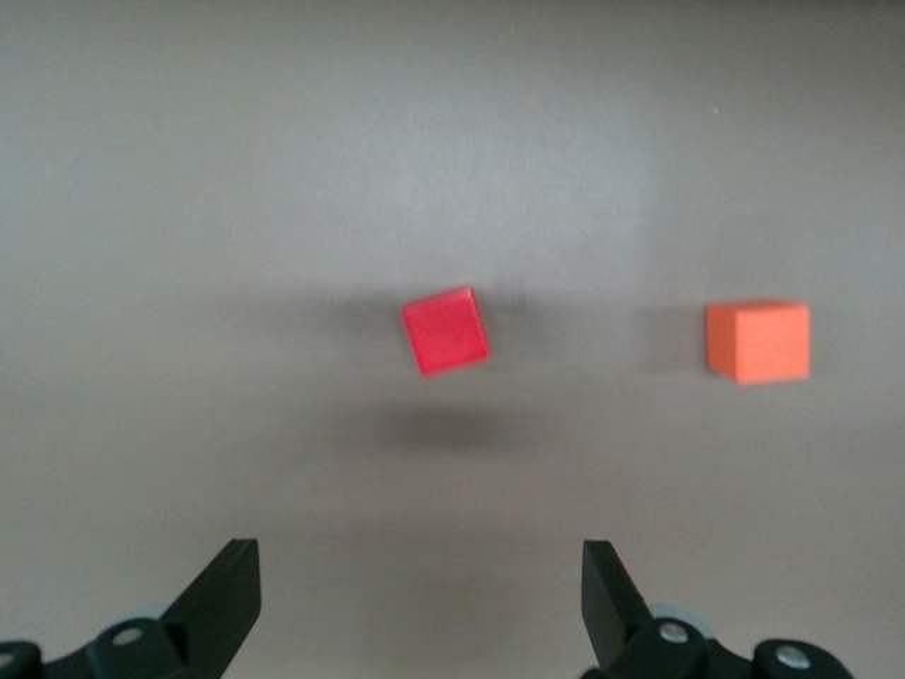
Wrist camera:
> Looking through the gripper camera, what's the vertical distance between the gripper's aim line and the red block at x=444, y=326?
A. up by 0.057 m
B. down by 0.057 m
A
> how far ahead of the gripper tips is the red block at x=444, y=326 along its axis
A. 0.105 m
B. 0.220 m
B
